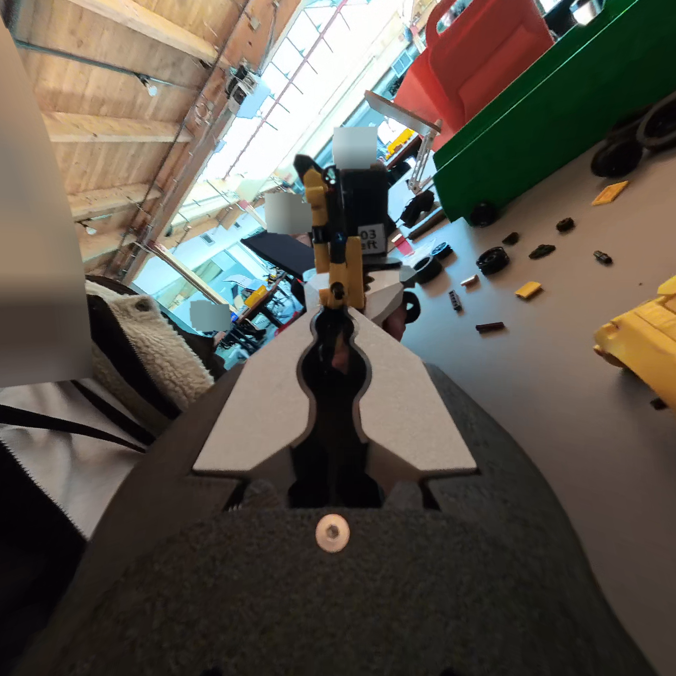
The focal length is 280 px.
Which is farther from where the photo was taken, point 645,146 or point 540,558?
point 645,146

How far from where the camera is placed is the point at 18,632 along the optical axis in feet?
0.520

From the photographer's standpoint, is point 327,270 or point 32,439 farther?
point 32,439

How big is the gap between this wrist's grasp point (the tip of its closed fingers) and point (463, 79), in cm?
95.0

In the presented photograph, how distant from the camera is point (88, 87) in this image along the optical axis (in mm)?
2941

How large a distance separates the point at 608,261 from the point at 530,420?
144 millimetres

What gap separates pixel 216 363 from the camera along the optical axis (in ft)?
1.319

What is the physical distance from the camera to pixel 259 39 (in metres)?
3.793

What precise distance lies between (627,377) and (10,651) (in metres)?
0.363

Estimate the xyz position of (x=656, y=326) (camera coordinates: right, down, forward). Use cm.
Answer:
(13.2, -0.5, 11.8)

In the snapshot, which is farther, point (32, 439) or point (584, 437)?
point (32, 439)

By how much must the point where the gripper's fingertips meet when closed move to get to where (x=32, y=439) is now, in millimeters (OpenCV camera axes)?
(-251, 99, 81)

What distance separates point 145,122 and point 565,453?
5417mm

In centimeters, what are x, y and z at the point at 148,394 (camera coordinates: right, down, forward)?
(-20.5, 6.1, 30.6)

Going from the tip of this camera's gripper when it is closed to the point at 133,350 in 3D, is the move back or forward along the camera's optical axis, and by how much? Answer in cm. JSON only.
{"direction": "forward", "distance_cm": 15.1}

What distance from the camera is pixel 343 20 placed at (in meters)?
4.576

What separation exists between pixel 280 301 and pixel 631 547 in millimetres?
4732

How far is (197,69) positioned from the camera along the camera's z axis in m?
3.817

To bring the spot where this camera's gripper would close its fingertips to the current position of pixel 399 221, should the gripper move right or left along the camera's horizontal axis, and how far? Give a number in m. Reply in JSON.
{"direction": "right", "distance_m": 0.186}

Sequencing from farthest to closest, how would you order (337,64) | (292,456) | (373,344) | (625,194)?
(337,64)
(625,194)
(373,344)
(292,456)

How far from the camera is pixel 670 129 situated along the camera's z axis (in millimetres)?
253

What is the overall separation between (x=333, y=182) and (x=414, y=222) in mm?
640

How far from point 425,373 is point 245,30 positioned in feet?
18.298

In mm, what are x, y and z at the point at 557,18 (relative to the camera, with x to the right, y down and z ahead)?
(690, -1006, 892)

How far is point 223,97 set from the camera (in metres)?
4.027

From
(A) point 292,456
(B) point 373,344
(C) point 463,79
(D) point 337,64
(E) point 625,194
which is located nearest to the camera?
(A) point 292,456

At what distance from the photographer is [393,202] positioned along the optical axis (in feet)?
3.963
